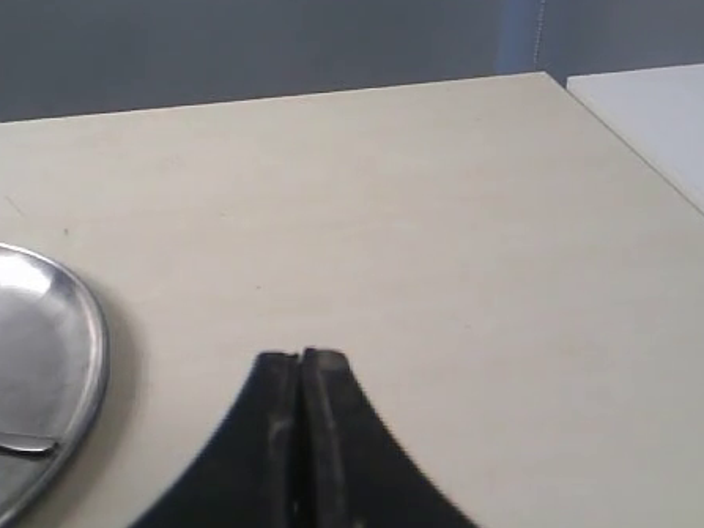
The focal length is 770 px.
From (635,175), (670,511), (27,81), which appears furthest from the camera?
(27,81)

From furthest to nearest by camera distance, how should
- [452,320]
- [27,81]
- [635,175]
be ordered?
[27,81]
[635,175]
[452,320]

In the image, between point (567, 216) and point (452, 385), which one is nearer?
point (452, 385)

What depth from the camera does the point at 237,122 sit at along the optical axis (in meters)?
0.652

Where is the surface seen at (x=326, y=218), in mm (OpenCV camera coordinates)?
(-18, -32, 541)

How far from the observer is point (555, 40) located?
946mm

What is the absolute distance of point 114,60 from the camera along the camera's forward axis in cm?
87.4

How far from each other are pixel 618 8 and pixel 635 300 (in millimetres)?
573

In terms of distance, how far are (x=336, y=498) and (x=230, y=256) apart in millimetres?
436

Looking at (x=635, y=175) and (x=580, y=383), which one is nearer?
(x=580, y=383)

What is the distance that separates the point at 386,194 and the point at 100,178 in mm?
219

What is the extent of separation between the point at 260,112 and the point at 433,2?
0.360 metres

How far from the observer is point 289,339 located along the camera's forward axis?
0.447m

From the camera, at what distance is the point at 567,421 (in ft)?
1.327

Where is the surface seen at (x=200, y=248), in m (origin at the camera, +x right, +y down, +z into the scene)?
(-0.101, -0.010, 0.513)

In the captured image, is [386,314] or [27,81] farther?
[27,81]

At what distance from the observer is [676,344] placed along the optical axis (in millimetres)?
447

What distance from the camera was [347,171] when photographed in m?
0.591

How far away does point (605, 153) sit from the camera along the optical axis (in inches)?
23.97

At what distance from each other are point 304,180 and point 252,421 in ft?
1.615

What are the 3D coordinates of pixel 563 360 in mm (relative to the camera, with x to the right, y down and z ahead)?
(114, 51, 437)

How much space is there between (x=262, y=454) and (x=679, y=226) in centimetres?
50.4

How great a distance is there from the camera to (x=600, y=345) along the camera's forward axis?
1.463 feet
